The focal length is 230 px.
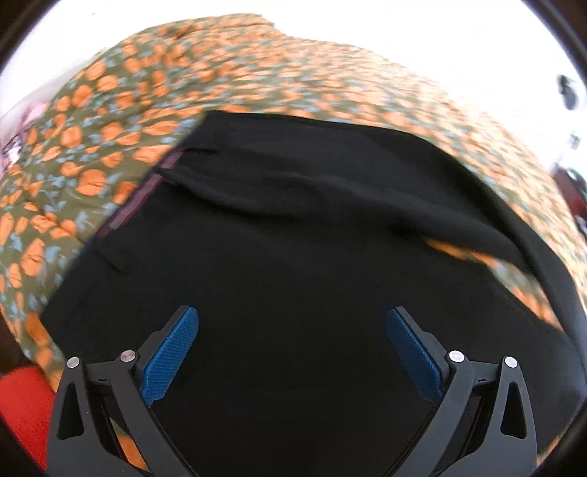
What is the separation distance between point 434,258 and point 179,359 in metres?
0.194

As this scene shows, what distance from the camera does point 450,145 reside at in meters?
0.325

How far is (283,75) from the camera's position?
0.449 metres

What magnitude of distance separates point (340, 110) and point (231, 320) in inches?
14.67

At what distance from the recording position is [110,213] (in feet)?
0.559

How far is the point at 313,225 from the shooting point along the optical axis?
17.7cm

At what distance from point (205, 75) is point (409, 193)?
0.539m

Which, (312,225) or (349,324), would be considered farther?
(312,225)

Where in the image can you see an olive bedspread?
[110, 121]

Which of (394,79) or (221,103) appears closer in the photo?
(221,103)

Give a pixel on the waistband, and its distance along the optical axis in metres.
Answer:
(136, 206), 0.178 metres

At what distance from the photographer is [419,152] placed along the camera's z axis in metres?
0.262

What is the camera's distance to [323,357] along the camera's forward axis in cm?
11.9

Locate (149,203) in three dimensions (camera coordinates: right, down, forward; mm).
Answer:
(-133, -37, 180)

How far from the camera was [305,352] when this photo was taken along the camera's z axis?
121 mm

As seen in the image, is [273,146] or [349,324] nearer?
[349,324]

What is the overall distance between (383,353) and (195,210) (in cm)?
17.8

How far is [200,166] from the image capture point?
210 millimetres

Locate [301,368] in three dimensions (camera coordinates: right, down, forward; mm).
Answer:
(6, 72, 115)
